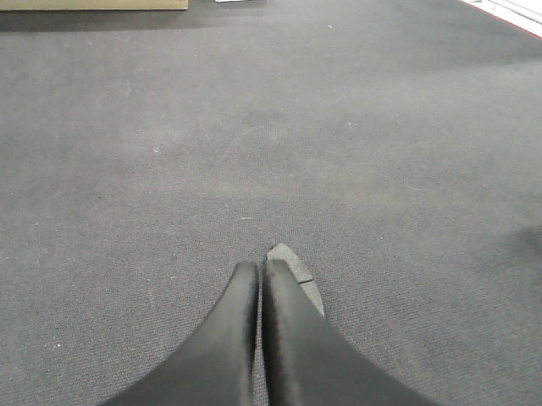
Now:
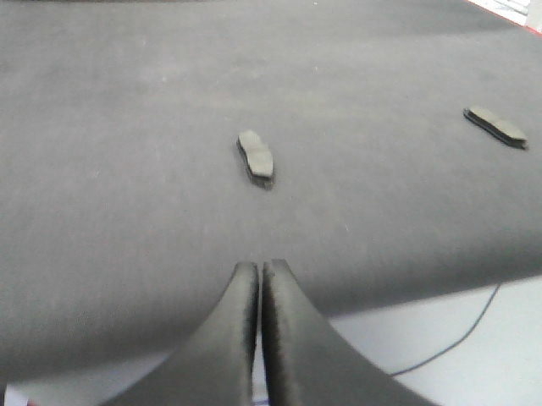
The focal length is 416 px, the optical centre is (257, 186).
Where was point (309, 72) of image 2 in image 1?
[342, 131]
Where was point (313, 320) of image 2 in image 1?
on the gripper
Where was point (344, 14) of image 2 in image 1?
[366, 41]
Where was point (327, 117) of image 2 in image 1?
[379, 208]
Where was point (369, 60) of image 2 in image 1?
[412, 109]
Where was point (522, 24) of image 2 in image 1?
out of view
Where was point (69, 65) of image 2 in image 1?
[28, 133]
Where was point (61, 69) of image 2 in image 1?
[17, 140]
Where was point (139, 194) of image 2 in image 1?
[126, 384]
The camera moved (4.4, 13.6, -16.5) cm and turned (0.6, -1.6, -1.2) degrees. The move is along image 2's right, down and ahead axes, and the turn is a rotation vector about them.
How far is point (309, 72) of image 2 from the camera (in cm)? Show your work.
Same point in image 1: (342, 131)
Lens distortion: small
With the camera's turn undone = (342, 131) rotated by (-0.6, 1.6, 1.2) degrees = (355, 137)
Parallax in y = 137 - 72 = 65 px
Pixels from centre = 137 - 186 = -49 px
Depth = (focal length * move down - pixels from centre * move ahead) / parallax = (416 * 13.6 - (-49) * (-16.5)) / 65 = (5657.6 - 808.5) / 65 = 4849.1 / 65 = 74.6 cm
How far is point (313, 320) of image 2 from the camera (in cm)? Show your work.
Same point in image 1: it moves with the camera, so can't triangulate
Depth by eye: about 8.5 cm
